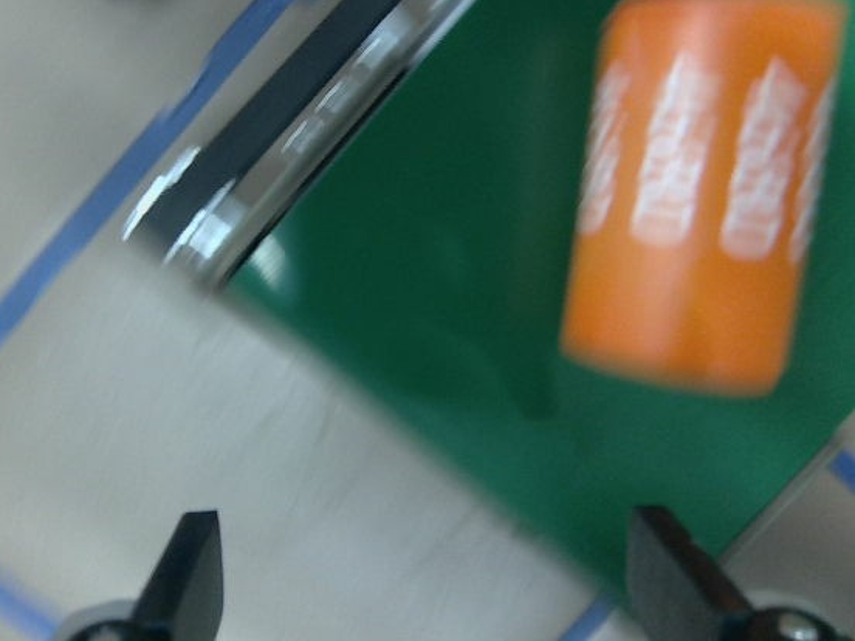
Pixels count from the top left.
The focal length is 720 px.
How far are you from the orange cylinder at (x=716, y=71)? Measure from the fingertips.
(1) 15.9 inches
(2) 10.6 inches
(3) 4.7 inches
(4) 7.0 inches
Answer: 3
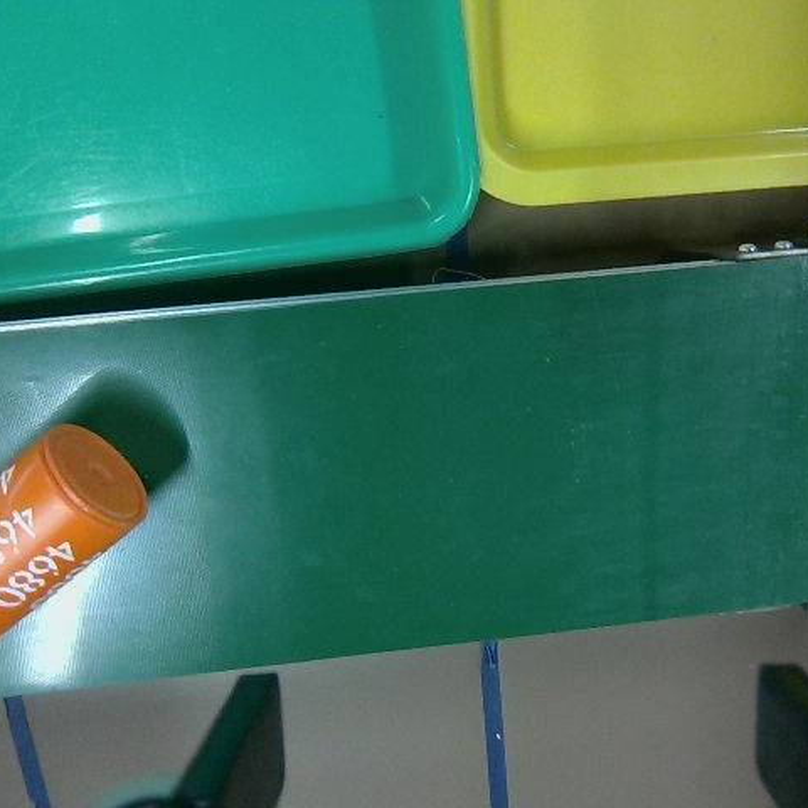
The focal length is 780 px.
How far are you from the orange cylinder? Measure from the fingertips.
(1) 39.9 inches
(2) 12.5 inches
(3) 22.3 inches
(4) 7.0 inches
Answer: 4
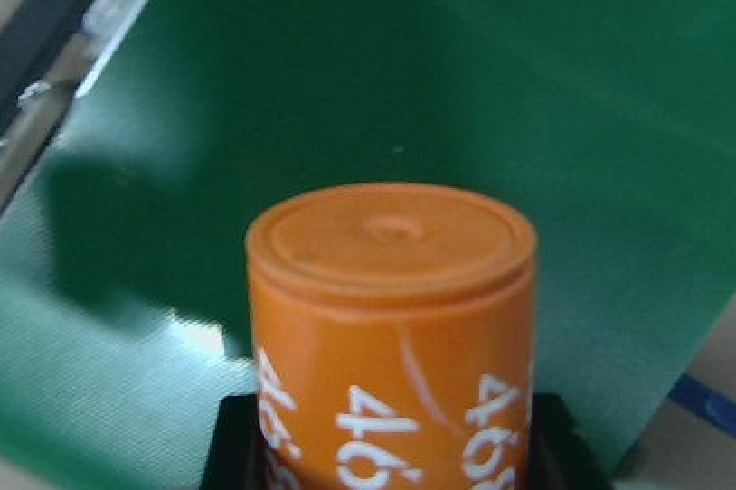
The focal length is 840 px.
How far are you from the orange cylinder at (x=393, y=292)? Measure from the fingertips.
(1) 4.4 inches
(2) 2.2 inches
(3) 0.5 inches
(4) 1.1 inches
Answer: 2
